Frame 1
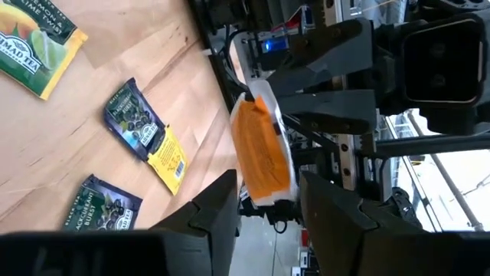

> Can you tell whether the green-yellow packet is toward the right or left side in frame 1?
left
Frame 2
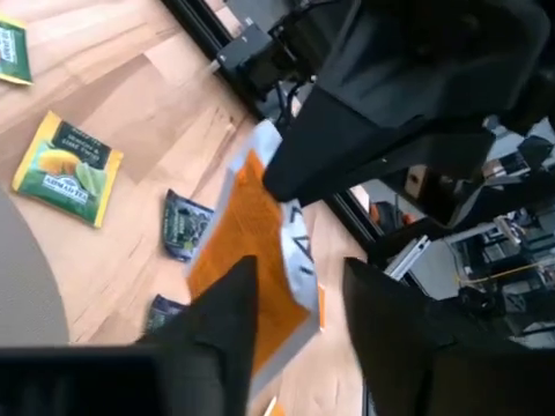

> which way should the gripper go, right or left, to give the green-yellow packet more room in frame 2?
right
